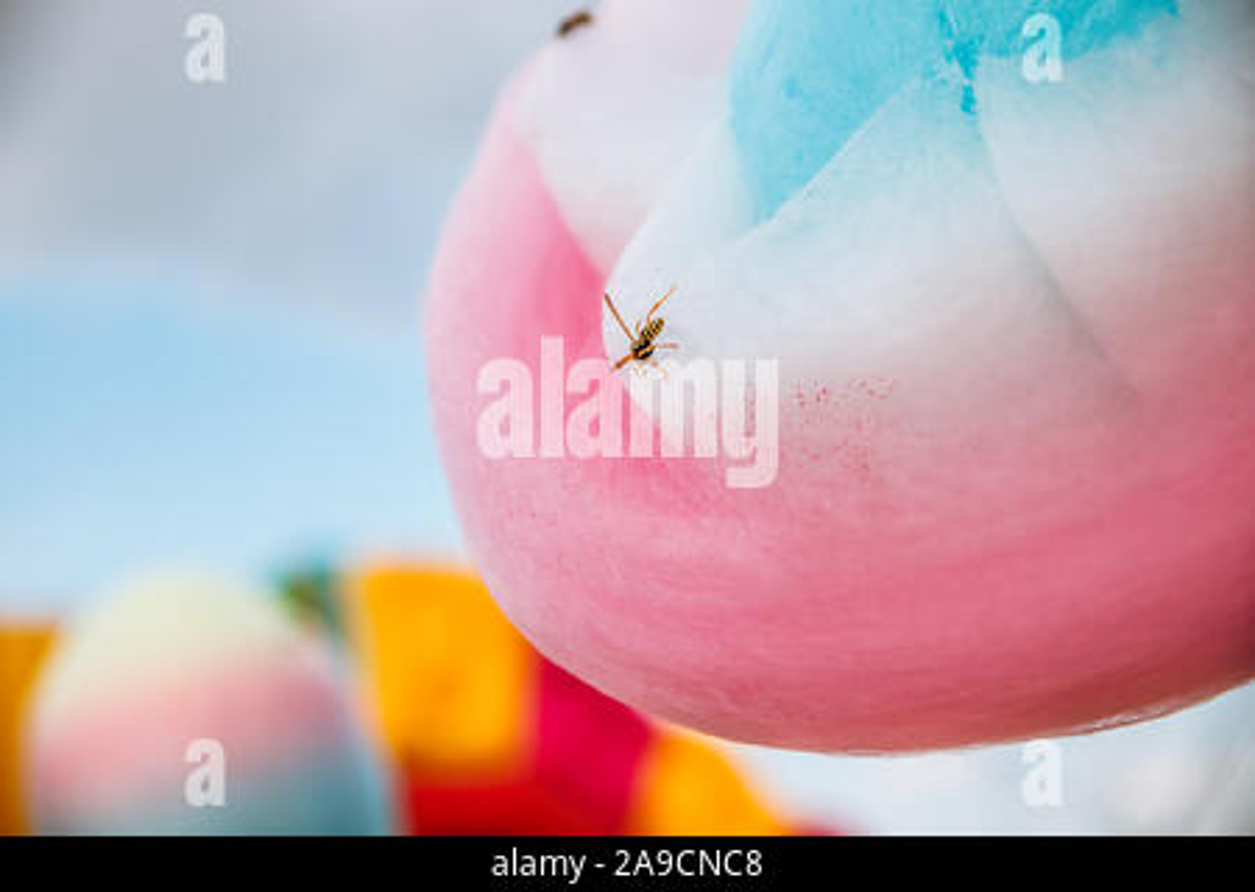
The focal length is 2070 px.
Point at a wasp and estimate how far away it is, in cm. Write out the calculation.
Location: (642, 335)
Edges: (637, 360), (673, 285)
Size in pixels = sqrt((673 - 637)^2 + (360 - 285)^2) = 83 px
Real size: about 1.7 cm
Distance from the camera = focal length * real size / size in pixels = 2070 * 1.7 / 83 = 42.4 cm
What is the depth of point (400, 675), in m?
0.513
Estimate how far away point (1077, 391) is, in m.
0.404
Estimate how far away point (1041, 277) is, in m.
0.402
